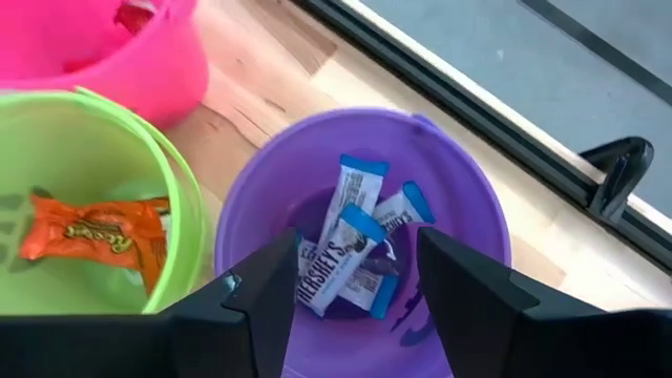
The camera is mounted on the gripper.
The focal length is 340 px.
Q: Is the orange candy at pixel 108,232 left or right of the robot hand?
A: My answer: left.
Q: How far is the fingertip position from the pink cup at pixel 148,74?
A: The gap is 18.7 cm.
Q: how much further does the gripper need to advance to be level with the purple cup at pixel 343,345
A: Something like 7.1 cm.
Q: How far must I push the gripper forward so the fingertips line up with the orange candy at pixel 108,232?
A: The orange candy at pixel 108,232: 11.7 cm.
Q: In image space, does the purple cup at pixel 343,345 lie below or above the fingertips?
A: In the image, the purple cup at pixel 343,345 is below the fingertips.
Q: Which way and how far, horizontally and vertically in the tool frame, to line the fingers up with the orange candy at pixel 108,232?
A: Go 16.9 cm left and 5.8 cm down.
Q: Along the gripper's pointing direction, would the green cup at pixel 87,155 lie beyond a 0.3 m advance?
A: no
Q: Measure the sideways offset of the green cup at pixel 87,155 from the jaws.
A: Approximately 17.9 cm left.
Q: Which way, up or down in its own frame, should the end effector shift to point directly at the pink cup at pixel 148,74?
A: You'd move up.
